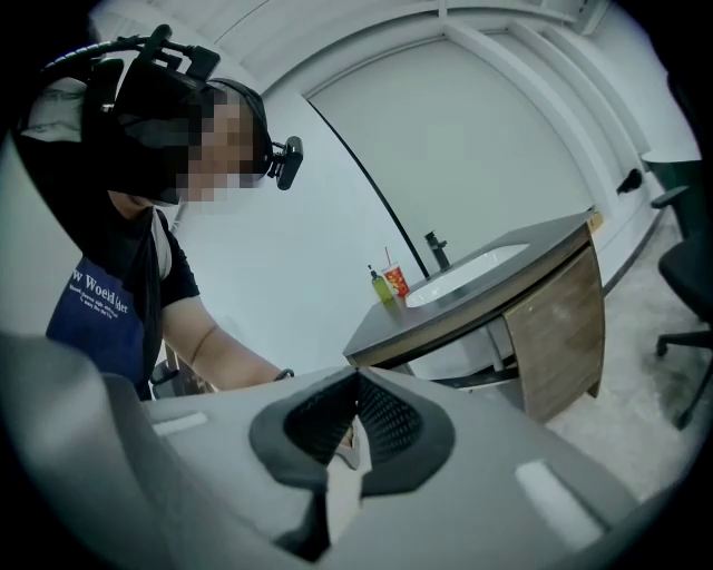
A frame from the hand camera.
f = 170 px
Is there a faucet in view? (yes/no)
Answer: Yes.
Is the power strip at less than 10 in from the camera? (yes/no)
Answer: Can't see any power strip.
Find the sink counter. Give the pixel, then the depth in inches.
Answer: <479, 295>, 12.1 in
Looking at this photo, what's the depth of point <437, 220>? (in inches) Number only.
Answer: 34.6
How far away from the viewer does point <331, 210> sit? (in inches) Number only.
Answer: 35.3
